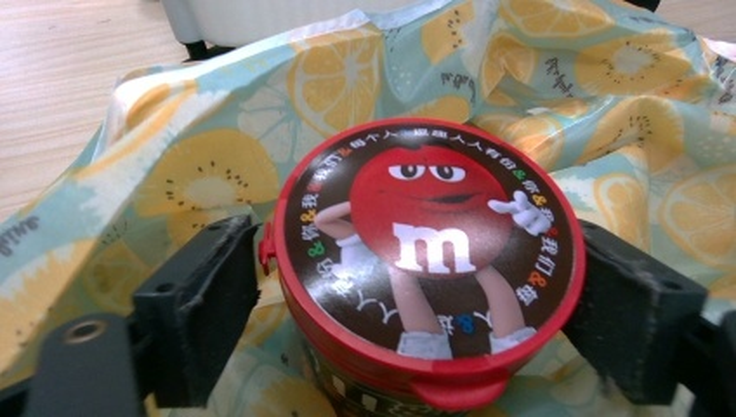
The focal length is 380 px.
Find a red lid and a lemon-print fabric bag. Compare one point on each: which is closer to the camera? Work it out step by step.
Red lid: pixel (431, 247), depth ≈ 7.1 cm
Lemon-print fabric bag: pixel (589, 82), depth ≈ 17.7 cm
Compare the depths: 7.1 < 17.7
Closer to the camera: red lid
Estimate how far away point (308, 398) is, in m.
0.111
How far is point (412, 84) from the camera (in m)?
0.152
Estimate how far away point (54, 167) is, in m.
0.182
